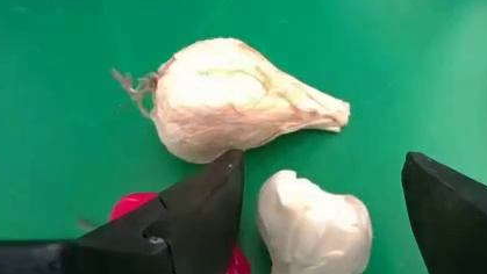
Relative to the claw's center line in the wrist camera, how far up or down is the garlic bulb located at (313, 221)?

0.7 centimetres down

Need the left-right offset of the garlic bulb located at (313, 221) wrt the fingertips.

0.5 centimetres to the left

